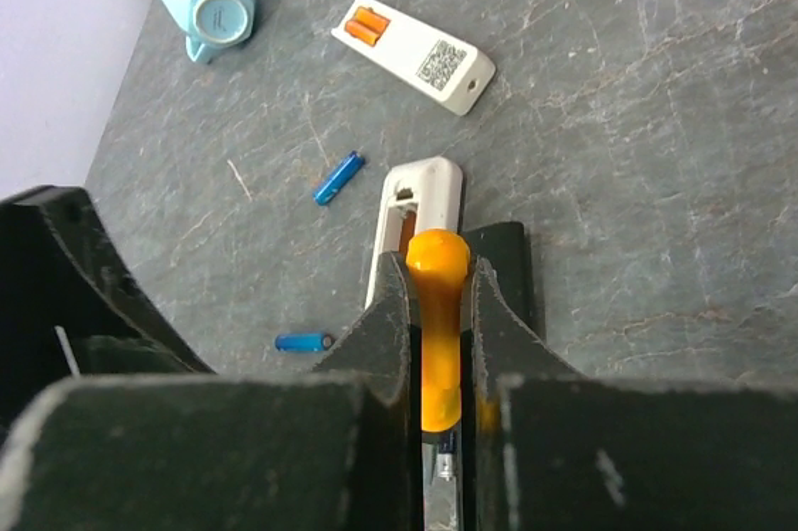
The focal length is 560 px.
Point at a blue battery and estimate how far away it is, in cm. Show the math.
Location: (351, 163)
Edges: (316, 202), (359, 155)
Apparent size = √((359 − 316)² + (202 − 155)²) = 64 px
Real size ≈ 4.3 cm
Depth = focal length × real size ÷ apparent size = 560 × 4.3 ÷ 64 = 37.6 cm
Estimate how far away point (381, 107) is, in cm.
36.5
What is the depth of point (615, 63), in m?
0.265
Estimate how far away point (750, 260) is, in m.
0.200
